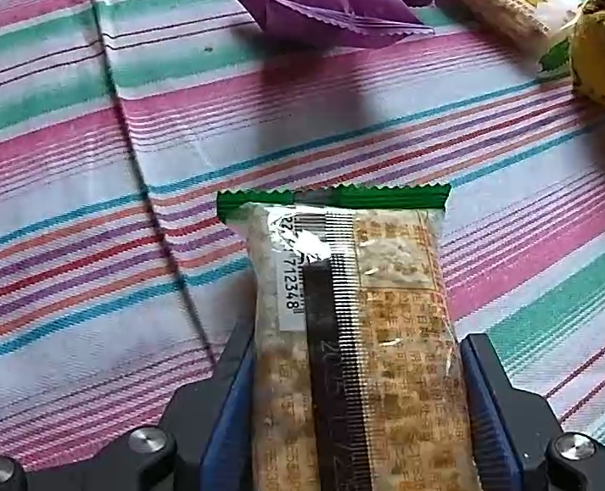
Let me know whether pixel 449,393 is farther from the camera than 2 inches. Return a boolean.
true

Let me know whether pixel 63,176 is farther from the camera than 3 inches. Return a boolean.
true

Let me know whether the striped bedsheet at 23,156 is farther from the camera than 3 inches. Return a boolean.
true

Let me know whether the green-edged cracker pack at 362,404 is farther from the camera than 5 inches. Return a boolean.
false

